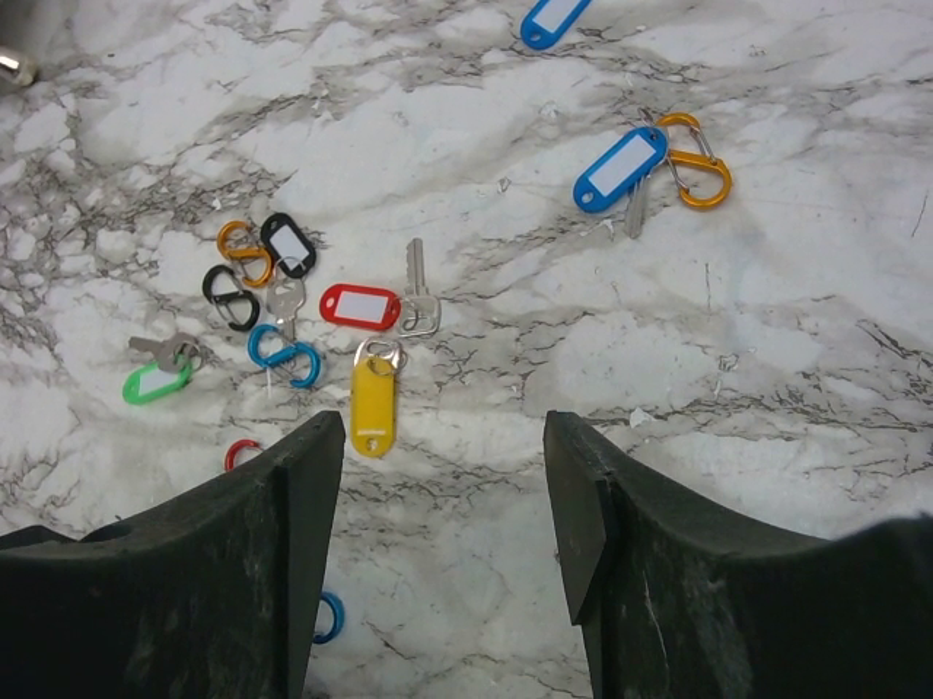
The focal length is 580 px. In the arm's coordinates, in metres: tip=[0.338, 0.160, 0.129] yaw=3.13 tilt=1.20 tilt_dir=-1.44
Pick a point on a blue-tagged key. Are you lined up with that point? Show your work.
Blue-tagged key: at (610, 178)
Spot straight below the gripper: (538, 463)
Offset right in the picture ≈ 0.043 m
Offset up in the picture ≈ 0.128 m
Picture right, in the arm's axes = (cos(yaw), sin(yaw)) = (cos(3.13), sin(3.13)) = (-1.000, 0.012)
Picture up, in the arm's axes = (-sin(yaw), cos(yaw)) = (-0.012, -1.000)
Move = offset right × picture right + offset up × picture up = 0.043 × (-1.000, 0.012) + 0.128 × (-0.012, -1.000) = (-0.045, -0.127) m
New position = tip + move = (0.338, 0.160) + (-0.045, -0.127) = (0.293, 0.033) m
Length of the move = √((-0.045)² + (-0.127)²) = 0.135 m
Lined up (within 0.02 m)? 0.135 ≥ 0.02, so no
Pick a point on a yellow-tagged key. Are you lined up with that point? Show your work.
Yellow-tagged key: at (373, 367)
Spot straight below the gripper: (538, 463)
Offset right in the picture ≈ -0.079 m
Offset up in the picture ≈ 0.050 m
Picture right, in the arm's axes = (cos(yaw), sin(yaw)) = (cos(3.13), sin(3.13)) = (-1.000, 0.012)
Picture up, in the arm's axes = (-sin(yaw), cos(yaw)) = (-0.012, -1.000)
Move = offset right × picture right + offset up × picture up = -0.079 × (-1.000, 0.012) + 0.050 × (-0.012, -1.000) = (0.078, -0.051) m
New position = tip + move = (0.338, 0.160) + (0.078, -0.051) = (0.416, 0.109) m
Length of the move = √(0.078² + (-0.051)²) = 0.093 m
Lined up (within 0.02 m)? 0.093 ≥ 0.02, so no
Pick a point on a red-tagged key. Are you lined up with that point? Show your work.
Red-tagged key: at (347, 305)
Spot straight below the gripper: (538, 463)
Offset right in the picture ≈ -0.096 m
Offset up in the picture ≈ 0.086 m
Picture right, in the arm's axes = (cos(yaw), sin(yaw)) = (cos(3.13), sin(3.13)) = (-1.000, 0.012)
Picture up, in the arm's axes = (-sin(yaw), cos(yaw)) = (-0.012, -1.000)
Move = offset right × picture right + offset up × picture up = -0.096 × (-1.000, 0.012) + 0.086 × (-0.012, -1.000) = (0.095, -0.087) m
New position = tip + move = (0.338, 0.160) + (0.095, -0.087) = (0.433, 0.073) m
Length of the move = √(0.095² + (-0.087)²) = 0.129 m
Lined up (within 0.02 m)? 0.129 ≥ 0.02, so no
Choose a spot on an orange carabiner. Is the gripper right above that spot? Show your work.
Orange carabiner: at (241, 255)
Spot straight below the gripper: (538, 463)
Offset right in the picture ≈ -0.165 m
Offset up in the picture ≈ 0.125 m
Picture right, in the arm's axes = (cos(yaw), sin(yaw)) = (cos(3.13), sin(3.13)) = (-1.000, 0.012)
Picture up, in the arm's axes = (-sin(yaw), cos(yaw)) = (-0.012, -1.000)
Move = offset right × picture right + offset up × picture up = -0.165 × (-1.000, 0.012) + 0.125 × (-0.012, -1.000) = (0.164, -0.127) m
New position = tip + move = (0.338, 0.160) + (0.164, -0.127) = (0.502, 0.033) m
Length of the move = √(0.164² + (-0.127)²) = 0.207 m
Lined up (within 0.02 m)? 0.207 ≥ 0.02, so no
